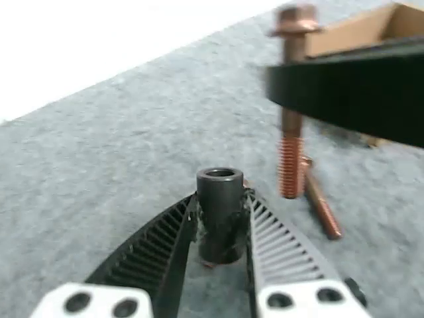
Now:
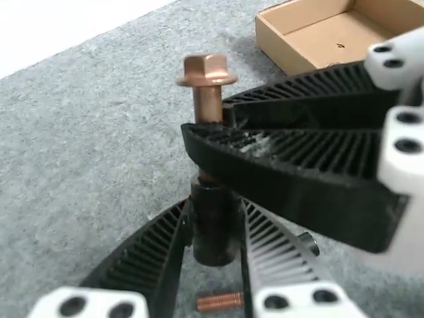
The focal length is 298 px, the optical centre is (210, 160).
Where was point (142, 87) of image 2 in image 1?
[165, 116]
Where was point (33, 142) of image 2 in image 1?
[53, 171]
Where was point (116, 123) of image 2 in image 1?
[137, 152]
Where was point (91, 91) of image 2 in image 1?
[115, 121]
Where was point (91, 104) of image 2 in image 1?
[113, 133]
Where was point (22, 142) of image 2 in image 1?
[42, 172]
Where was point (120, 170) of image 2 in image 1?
[137, 201]
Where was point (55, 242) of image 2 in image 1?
[61, 279]
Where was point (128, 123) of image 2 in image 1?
[150, 152]
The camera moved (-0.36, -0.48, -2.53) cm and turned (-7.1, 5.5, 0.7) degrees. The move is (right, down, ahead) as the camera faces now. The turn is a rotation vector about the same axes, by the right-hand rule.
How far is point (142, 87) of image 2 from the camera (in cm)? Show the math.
Same point in image 1: (165, 116)
Lens distortion: small
Corrected for the turn = (165, 116) rotated by (7.1, -5.5, -0.7) degrees = (133, 77)
Shift in y = 77 − 87 = -10 px
Pixels from centre = 77 − 160 = -83 px
Depth = (focal length × move down − pixels from centre × move ahead) ÷ shift = (298 × (-0.48) − (-83) × (-2.53)) ÷ (-10) = (-143.04 − 209.99) ÷ (-10) = -353.03 ÷ (-10) = 35.3 cm
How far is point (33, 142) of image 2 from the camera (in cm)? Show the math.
Same point in image 1: (53, 171)
Lens distortion: small
Corrected for the turn = (53, 171) rotated by (7.1, -5.5, -0.7) degrees = (14, 136)
Shift in x = 14 − 33 = -19 px
Pixels from centre = 14 − 210 = -196 px
Depth = (focal length × move right − pixels from centre × move ahead) ÷ shift = (298 × (-0.36) − (-196) × (-2.53)) ÷ (-19) = (-107.28 − 495.88) ÷ (-19) = -603.16 ÷ (-19) = 31.7 cm
